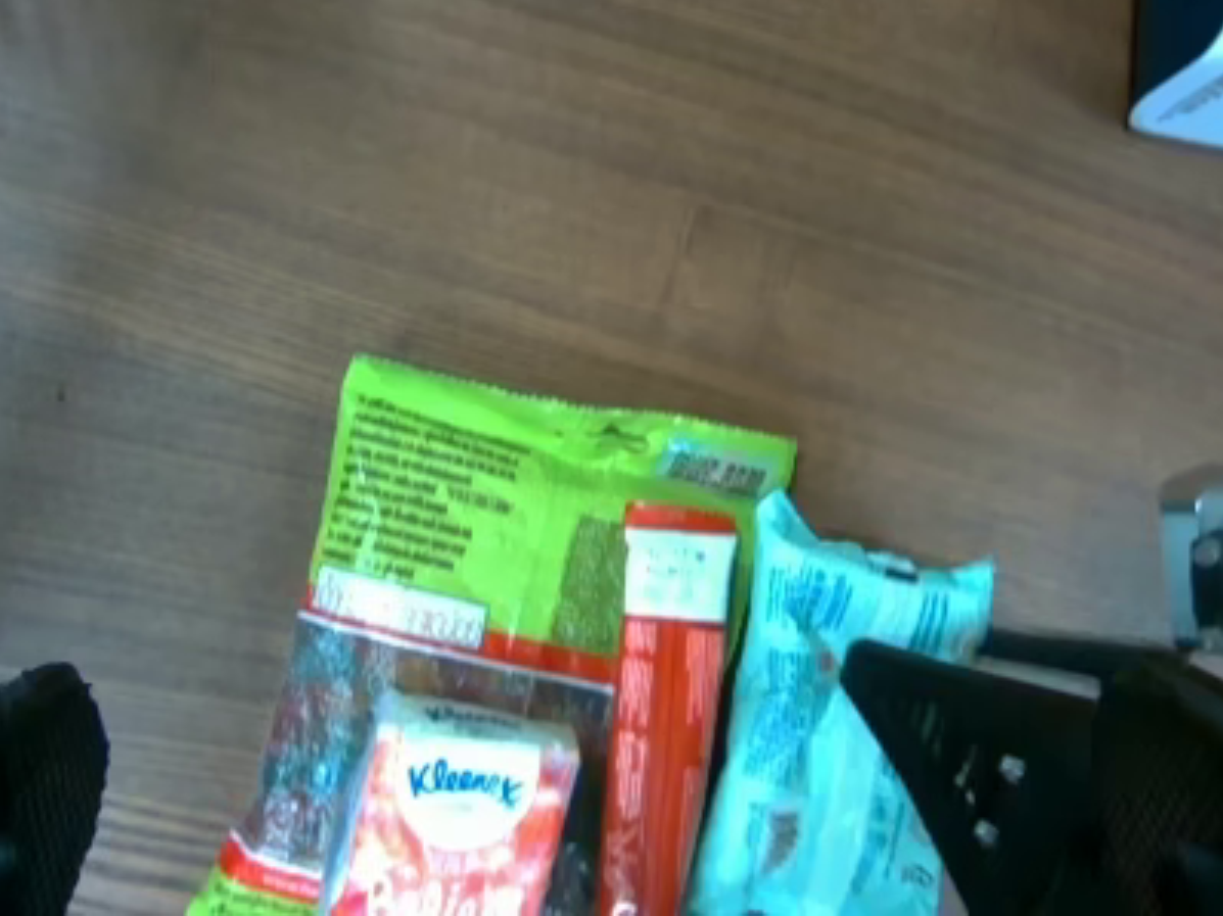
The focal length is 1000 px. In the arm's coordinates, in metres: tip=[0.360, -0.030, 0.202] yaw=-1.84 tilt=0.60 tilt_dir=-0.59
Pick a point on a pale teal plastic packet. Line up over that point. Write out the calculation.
Pale teal plastic packet: at (816, 850)
Going straight down, the gripper lands at: (453, 557)
Gap right in the image ≈ 0.105 m
Gap up in the image ≈ -0.084 m
Image right, in the arm's axes = (cos(yaw), sin(yaw)) = (cos(-1.84), sin(-1.84)) = (-0.266, -0.964)
Image up, in the arm's axes = (-sin(yaw), cos(yaw)) = (0.964, -0.266)
Move = gap right * image right + gap up * image up = 0.105 * (-0.266, -0.964) + (-0.084) * (0.964, -0.266) = (-0.109, -0.079) m
New position = tip + move = (0.360, -0.030) + (-0.109, -0.079) = (0.251, -0.109) m
Length of the move = sqrt((-0.109)^2 + (-0.079)^2) = 0.135 m
Lined up before moving (within 0.02 m)? 0.135 >= 0.02, so no
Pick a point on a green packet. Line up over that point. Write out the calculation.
Green packet: at (488, 476)
Going straight down, the gripper lands at: (453, 557)
Gap right in the image ≈ 0.009 m
Gap up in the image ≈ 0.022 m
Image right, in the arm's axes = (cos(yaw), sin(yaw)) = (cos(-1.84), sin(-1.84)) = (-0.266, -0.964)
Image up, in the arm's axes = (-sin(yaw), cos(yaw)) = (0.964, -0.266)
Move = gap right * image right + gap up * image up = 0.009 * (-0.266, -0.964) + 0.022 * (0.964, -0.266) = (0.019, -0.015) m
New position = tip + move = (0.360, -0.030) + (0.019, -0.015) = (0.379, -0.045) m
Length of the move = sqrt(0.019^2 + (-0.015)^2) = 0.024 m
Lined up before moving (within 0.02 m)? 0.024 >= 0.02, so no
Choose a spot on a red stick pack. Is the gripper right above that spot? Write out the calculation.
Red stick pack: at (666, 675)
Going straight down, the gripper lands at: (453, 557)
Gap right in the image ≈ 0.060 m
Gap up in the image ≈ -0.033 m
Image right, in the arm's axes = (cos(yaw), sin(yaw)) = (cos(-1.84), sin(-1.84)) = (-0.266, -0.964)
Image up, in the arm's axes = (-sin(yaw), cos(yaw)) = (0.964, -0.266)
Move = gap right * image right + gap up * image up = 0.060 * (-0.266, -0.964) + (-0.033) * (0.964, -0.266) = (-0.048, -0.049) m
New position = tip + move = (0.360, -0.030) + (-0.048, -0.049) = (0.312, -0.079) m
Length of the move = sqrt((-0.048)^2 + (-0.049)^2) = 0.069 m
Lined up (within 0.02 m)? 0.069 >= 0.02, so no
